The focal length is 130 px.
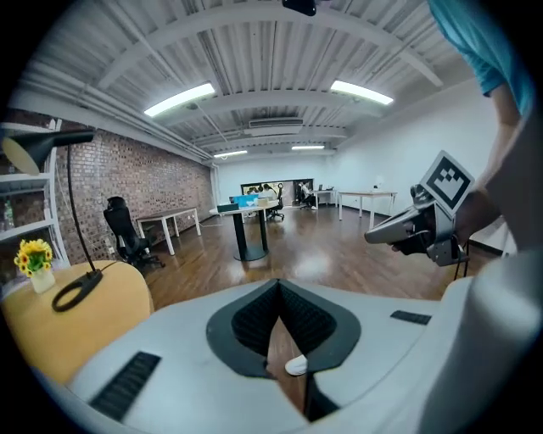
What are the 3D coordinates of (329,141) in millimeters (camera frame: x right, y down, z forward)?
(2580, -3443, 5253)

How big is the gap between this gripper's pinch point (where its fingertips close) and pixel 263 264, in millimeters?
1695

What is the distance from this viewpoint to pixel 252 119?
3.122 metres

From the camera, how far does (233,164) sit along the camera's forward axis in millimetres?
5637

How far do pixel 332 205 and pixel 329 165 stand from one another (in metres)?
2.002

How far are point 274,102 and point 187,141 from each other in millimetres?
2613

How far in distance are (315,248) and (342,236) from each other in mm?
772

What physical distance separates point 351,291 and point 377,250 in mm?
1071

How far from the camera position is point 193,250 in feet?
7.221

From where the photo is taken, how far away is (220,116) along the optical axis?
2711 mm

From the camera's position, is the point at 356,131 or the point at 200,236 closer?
the point at 200,236

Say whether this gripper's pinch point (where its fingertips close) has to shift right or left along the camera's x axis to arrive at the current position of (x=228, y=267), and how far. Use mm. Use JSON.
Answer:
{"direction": "left", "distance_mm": 643}

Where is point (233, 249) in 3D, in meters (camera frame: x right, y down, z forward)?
(-0.740, 0.643, 2.223)

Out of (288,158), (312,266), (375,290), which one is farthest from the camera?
(288,158)

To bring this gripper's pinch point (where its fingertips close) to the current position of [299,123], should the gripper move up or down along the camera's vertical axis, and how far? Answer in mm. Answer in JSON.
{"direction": "up", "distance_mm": 2522}

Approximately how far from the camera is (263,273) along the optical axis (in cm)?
149.1

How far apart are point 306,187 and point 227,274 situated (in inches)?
188.31

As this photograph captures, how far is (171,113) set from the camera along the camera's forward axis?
74.55 inches

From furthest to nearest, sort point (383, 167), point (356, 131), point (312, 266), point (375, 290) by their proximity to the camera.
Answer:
1. point (356, 131)
2. point (383, 167)
3. point (312, 266)
4. point (375, 290)

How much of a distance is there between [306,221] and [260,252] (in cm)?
207.8

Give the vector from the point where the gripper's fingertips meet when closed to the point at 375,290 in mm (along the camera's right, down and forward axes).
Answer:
(977, 691, 837)

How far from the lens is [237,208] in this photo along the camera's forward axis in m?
1.496

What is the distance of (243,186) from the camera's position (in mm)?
5960

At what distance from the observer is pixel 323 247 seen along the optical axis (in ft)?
6.654

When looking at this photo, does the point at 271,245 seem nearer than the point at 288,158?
Yes

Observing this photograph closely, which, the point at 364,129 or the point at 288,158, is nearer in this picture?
the point at 364,129

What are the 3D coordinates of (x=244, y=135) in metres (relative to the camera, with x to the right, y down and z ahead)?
(-0.951, -2.543, 3.663)
